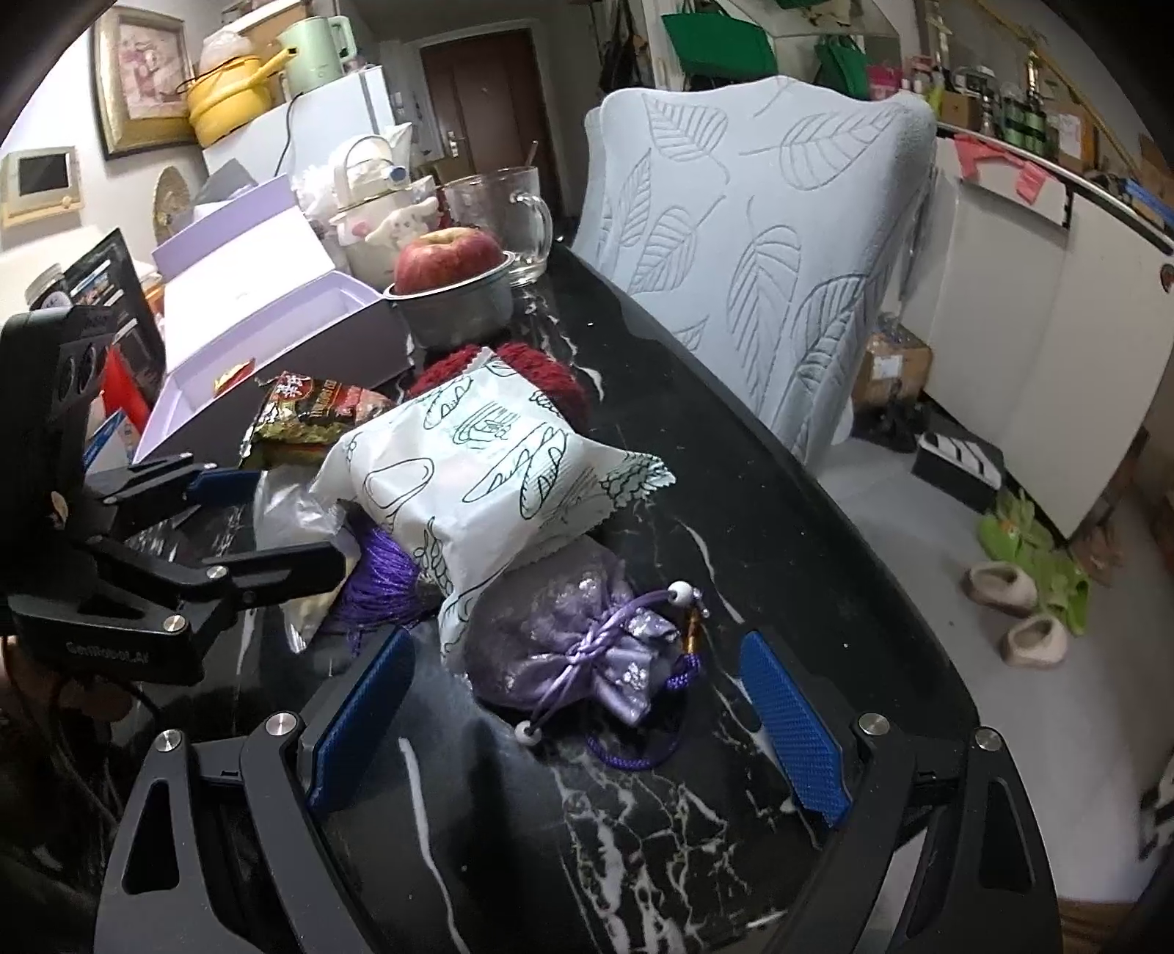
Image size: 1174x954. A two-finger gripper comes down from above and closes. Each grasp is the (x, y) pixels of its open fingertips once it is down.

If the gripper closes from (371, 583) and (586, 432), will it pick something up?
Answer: Yes

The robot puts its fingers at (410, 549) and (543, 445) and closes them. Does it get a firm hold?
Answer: No

